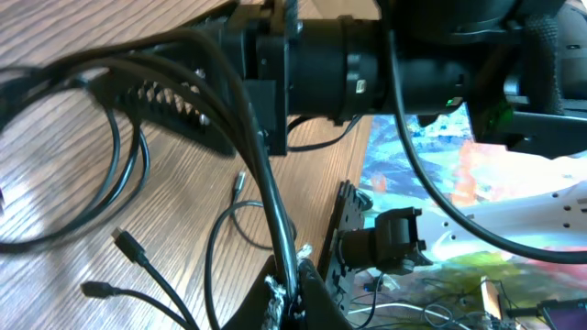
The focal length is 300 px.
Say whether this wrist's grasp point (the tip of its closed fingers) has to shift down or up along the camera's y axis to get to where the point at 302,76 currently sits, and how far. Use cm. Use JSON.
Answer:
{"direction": "up", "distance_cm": 8.0}

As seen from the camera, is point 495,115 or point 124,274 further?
point 124,274

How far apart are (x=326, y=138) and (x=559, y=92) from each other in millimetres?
478

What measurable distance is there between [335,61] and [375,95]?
0.097ft

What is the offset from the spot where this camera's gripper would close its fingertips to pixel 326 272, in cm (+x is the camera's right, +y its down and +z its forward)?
(5.1, 13.0, 36.1)

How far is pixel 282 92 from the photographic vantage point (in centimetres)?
13.8

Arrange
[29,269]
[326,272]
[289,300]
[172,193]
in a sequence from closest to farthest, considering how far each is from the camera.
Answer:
[289,300] < [29,269] < [172,193] < [326,272]

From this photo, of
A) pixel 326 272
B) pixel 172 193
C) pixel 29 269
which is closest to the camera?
pixel 29 269

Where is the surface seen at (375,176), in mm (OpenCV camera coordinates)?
(290, 38, 1068)

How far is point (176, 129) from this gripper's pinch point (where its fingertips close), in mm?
102

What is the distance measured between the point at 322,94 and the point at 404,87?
0.148 ft

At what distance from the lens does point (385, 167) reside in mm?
1056

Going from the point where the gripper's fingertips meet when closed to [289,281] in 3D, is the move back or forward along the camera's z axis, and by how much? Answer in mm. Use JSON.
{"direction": "back", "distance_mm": 21}

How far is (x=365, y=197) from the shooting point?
59.4 cm

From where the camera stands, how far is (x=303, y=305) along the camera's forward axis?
0.208ft

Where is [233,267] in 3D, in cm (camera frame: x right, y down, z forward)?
(-7.6, 12.6, 36.9)

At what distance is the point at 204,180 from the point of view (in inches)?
14.71

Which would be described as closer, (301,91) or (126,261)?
(301,91)

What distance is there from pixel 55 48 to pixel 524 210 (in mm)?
523

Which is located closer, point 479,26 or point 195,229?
point 479,26

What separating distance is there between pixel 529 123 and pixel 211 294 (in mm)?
329

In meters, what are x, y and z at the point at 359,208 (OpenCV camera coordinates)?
(0.125, 0.083, 0.579)

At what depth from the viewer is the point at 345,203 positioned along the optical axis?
54.4cm

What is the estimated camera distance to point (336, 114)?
0.560ft

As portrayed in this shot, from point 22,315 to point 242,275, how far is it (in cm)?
20.9

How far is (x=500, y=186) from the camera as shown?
3.066ft

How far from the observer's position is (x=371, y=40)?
0.508 feet
